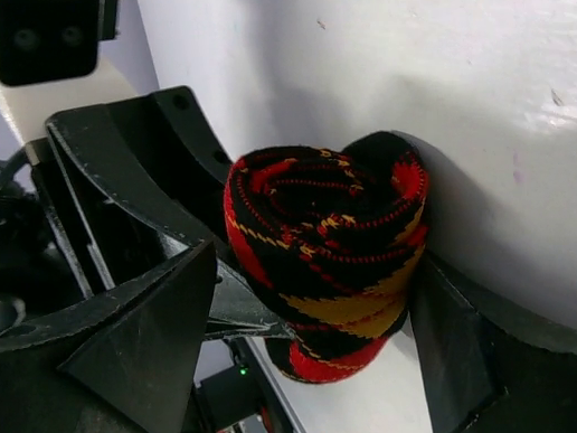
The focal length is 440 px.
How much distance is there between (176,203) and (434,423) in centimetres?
11.3

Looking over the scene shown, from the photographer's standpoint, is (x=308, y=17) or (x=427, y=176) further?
(x=308, y=17)

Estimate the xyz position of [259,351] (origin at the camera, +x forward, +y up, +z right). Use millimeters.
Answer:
(522, -157, -32)

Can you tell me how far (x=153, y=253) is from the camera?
187 mm

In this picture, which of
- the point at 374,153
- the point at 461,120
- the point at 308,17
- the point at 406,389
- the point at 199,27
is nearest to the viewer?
the point at 461,120

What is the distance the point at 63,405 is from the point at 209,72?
0.297 metres

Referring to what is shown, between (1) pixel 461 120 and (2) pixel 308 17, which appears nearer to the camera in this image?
(1) pixel 461 120

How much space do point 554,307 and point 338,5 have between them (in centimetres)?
11.2

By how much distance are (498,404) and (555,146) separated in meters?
0.052

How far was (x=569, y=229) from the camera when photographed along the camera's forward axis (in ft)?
0.289

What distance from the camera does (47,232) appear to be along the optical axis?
0.243 metres

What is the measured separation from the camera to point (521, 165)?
0.094 metres

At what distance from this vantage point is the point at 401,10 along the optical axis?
0.377 ft

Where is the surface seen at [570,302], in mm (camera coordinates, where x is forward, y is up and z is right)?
(94, -19, 63)

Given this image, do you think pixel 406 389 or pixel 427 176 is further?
pixel 406 389

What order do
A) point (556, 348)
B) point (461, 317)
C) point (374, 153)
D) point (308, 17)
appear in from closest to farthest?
point (556, 348)
point (461, 317)
point (374, 153)
point (308, 17)

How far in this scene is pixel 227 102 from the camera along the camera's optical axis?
31.3cm

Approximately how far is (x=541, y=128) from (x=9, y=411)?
10.2 centimetres

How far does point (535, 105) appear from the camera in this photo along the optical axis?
0.283 feet

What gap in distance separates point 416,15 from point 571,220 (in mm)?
64

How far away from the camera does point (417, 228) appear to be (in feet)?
0.390

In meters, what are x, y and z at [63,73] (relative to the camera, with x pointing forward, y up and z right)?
(0.195, 0.062, -0.097)

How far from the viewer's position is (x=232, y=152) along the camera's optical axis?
1.131 feet
